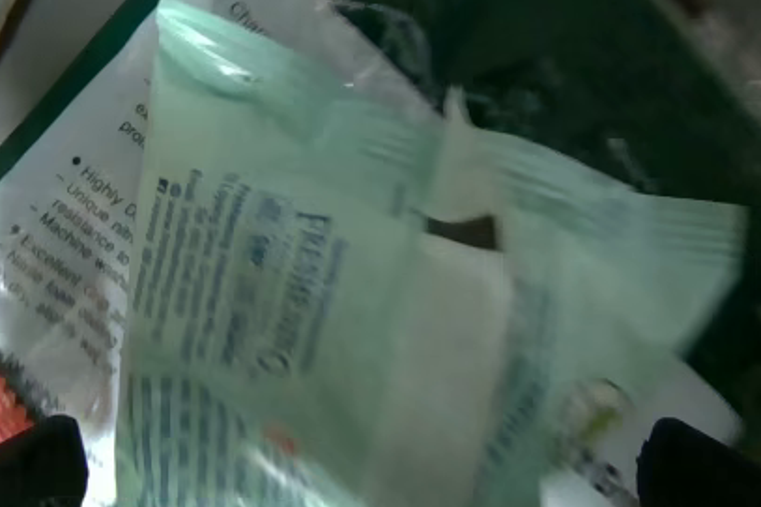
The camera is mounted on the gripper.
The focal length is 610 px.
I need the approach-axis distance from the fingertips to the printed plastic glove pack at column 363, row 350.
1.4 centimeters
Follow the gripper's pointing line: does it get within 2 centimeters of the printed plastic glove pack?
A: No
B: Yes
B
